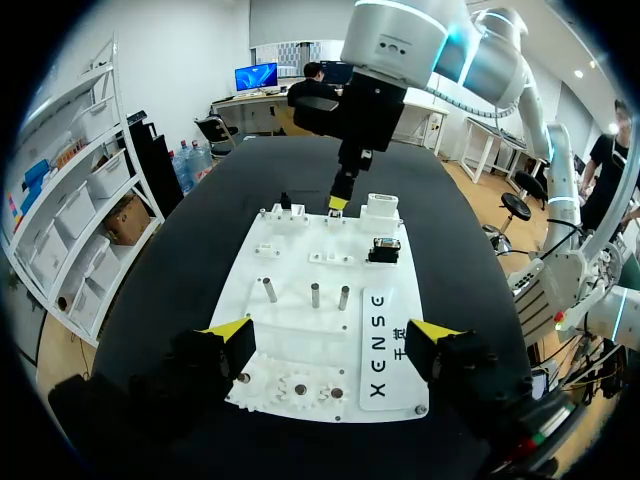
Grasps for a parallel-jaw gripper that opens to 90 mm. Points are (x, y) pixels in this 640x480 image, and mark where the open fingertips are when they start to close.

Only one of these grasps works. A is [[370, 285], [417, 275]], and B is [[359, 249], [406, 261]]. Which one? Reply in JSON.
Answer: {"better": "B", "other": "misses"}

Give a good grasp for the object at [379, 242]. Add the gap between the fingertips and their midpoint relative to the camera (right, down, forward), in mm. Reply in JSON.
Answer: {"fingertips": [[362, 248], [403, 265]], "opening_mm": 61, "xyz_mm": [71, 17, 277]}

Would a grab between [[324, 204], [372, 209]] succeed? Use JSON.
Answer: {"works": false, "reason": "finger_hits_object"}

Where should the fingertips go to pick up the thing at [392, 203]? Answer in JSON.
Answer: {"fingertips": [[365, 201], [398, 229]]}

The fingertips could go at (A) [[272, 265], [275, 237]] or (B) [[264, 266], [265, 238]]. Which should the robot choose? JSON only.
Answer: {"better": "B", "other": "slips"}

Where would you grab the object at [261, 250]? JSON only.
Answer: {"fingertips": [[261, 240], [268, 262]]}

